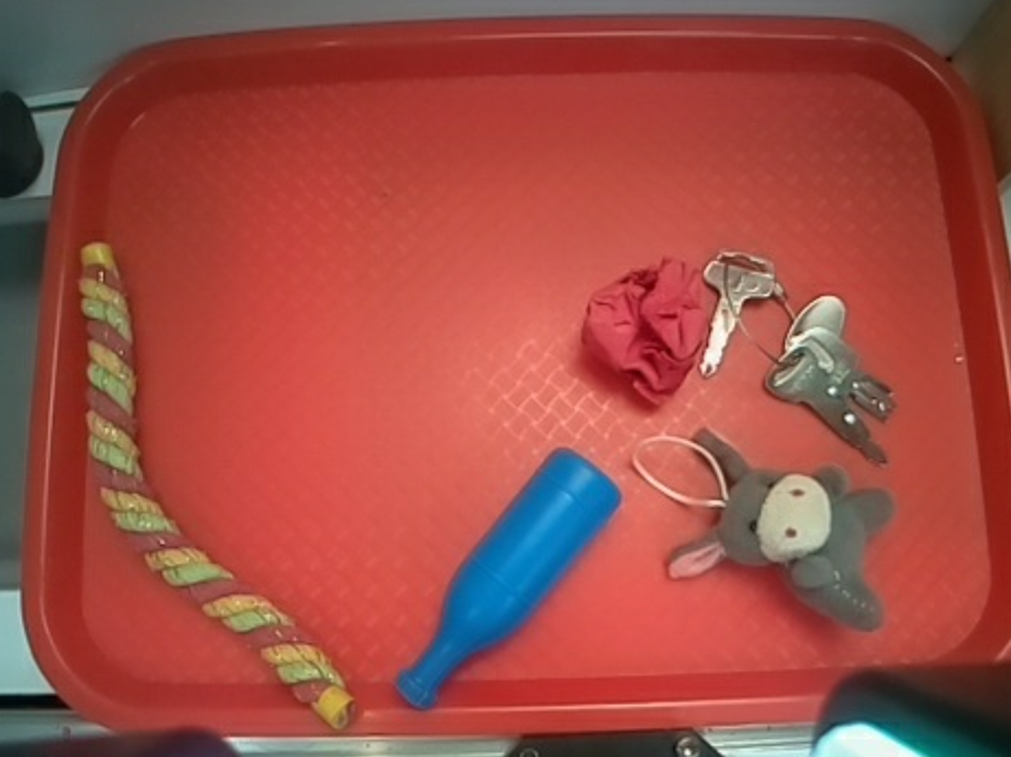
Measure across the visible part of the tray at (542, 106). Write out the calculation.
Real span ~ 29.0 cm
Edges: (531, 20), (538, 729)
Apparent span = sqrt((538 - 531)**2 + (729 - 20)**2) = 709 px
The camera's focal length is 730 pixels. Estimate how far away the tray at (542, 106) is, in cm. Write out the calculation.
Depth = focal length * real span / apparent span = 730 * 29.0 / 709 = 29.9 cm
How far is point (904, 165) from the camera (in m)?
0.305
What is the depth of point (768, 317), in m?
0.296
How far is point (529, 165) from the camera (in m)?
0.302
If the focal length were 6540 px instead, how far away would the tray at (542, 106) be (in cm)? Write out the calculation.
Depth = focal length * real span / apparent span = 6540 * 29.0 / 709 = 267.5 cm
